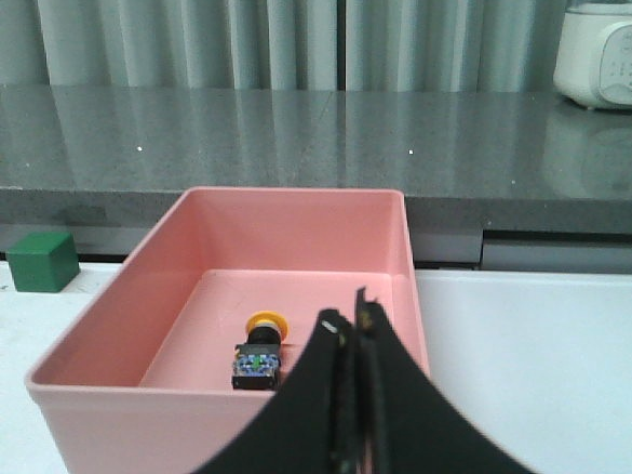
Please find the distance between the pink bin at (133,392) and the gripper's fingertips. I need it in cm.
around 23.6 centimetres
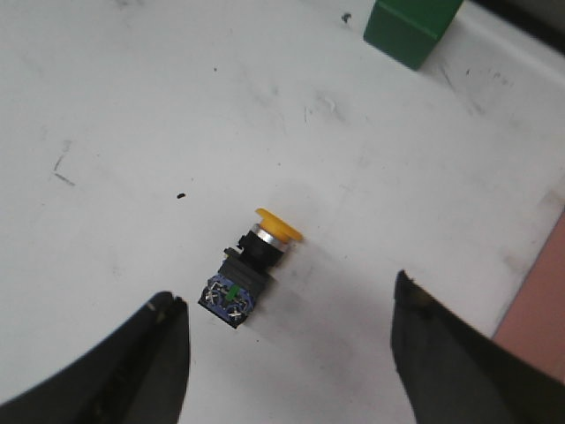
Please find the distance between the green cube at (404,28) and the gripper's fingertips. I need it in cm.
around 24.2 centimetres
